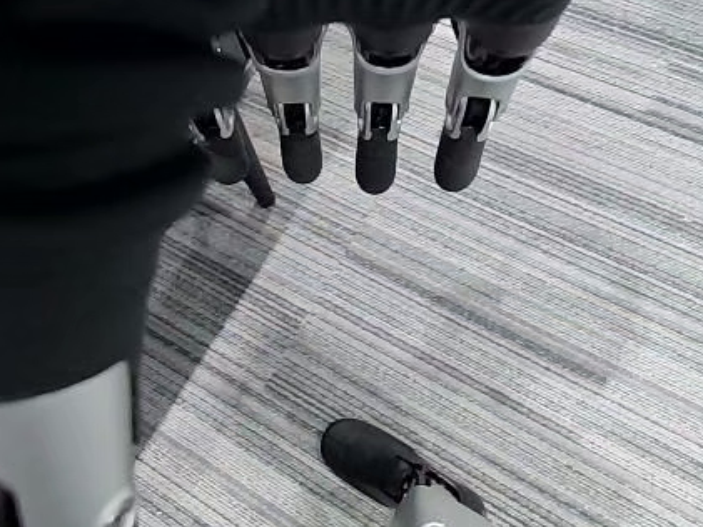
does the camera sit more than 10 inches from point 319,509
Yes
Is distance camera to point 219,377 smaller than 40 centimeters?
No
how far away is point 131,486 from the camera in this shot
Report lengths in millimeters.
Roughly 86 millimeters
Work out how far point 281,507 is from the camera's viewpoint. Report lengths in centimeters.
Roughly 54.2 centimeters
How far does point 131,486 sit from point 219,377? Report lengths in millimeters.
Roughly 536 millimeters
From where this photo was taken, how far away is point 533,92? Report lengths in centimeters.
Roughly 69.8 centimeters
